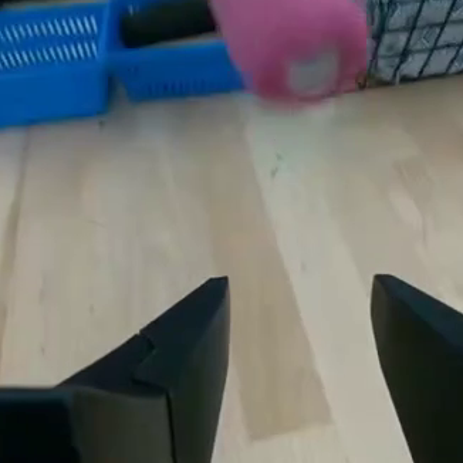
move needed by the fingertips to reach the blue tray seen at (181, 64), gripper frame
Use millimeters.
Left by 76 mm, up by 38 mm, forward by 321 mm.

